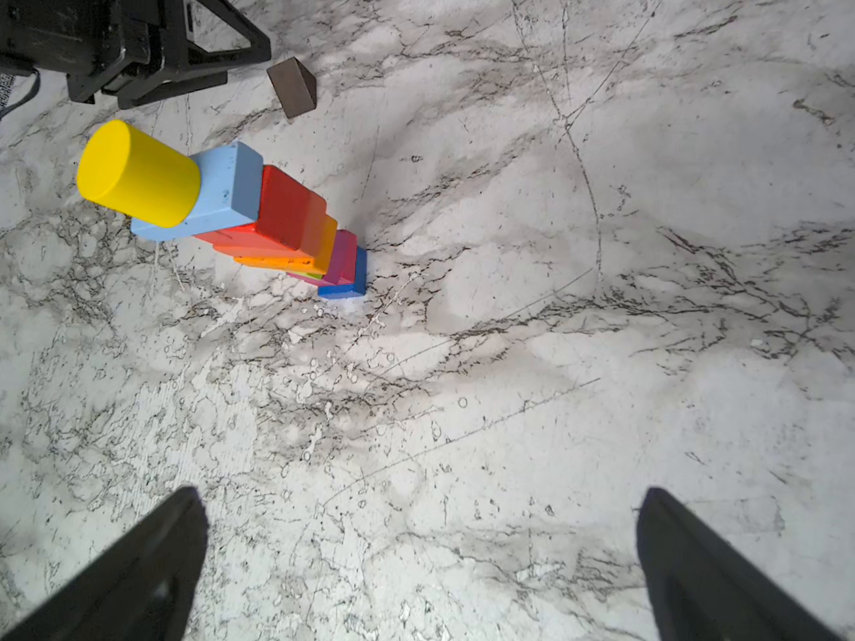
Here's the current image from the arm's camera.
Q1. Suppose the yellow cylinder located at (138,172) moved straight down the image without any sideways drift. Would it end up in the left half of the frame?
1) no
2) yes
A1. 2)

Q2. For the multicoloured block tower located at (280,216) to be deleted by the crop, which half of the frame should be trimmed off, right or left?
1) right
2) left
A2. 2)

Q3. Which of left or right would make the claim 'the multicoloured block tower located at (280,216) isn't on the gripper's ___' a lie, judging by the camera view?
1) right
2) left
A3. 2)

